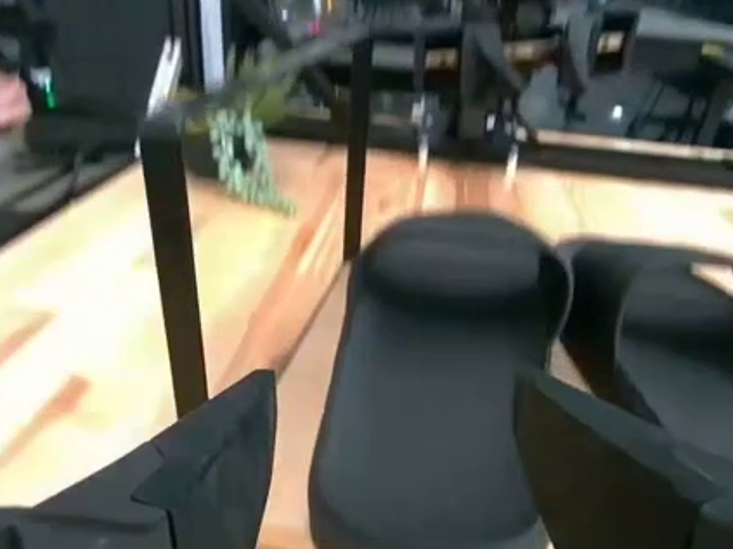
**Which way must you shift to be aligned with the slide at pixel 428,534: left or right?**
right

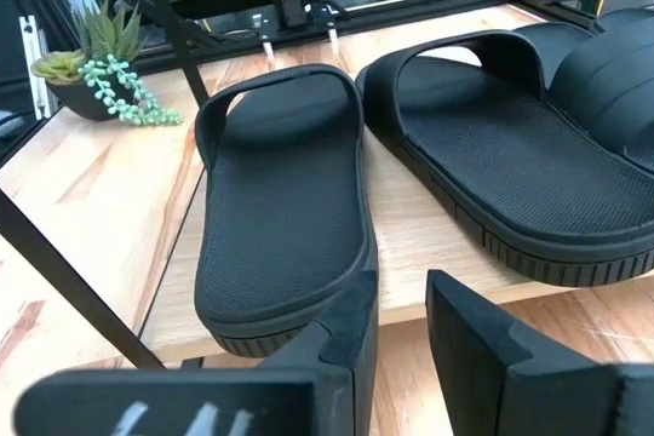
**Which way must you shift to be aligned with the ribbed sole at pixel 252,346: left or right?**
left

